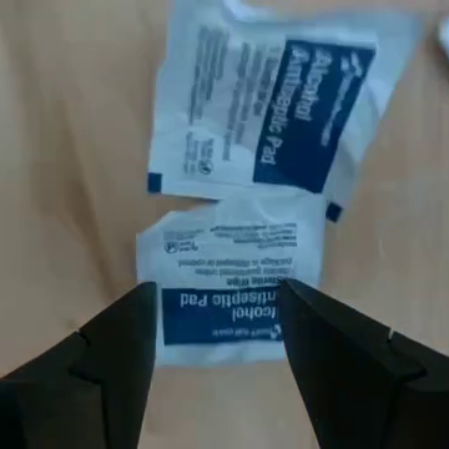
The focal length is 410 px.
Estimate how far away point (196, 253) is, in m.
0.11
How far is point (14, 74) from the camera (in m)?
0.10
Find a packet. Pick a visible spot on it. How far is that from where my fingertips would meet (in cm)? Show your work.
Where the fingertips would meet: pixel (216, 296), depth ≈ 10.9 cm
Packet: pixel (277, 81), depth ≈ 9.5 cm
Forward = object depth − fingertip depth = 9.5 − 10.9 = -1.4 cm
Right of the fingertips ≈ 1.3 cm
Down from the fingertips ≈ -5.3 cm
Total distance = √(forward² + right² + down²) = √((-1.4)² + 1.3² + (-5.3)²) = 5.6 cm
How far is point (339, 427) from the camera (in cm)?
7.4
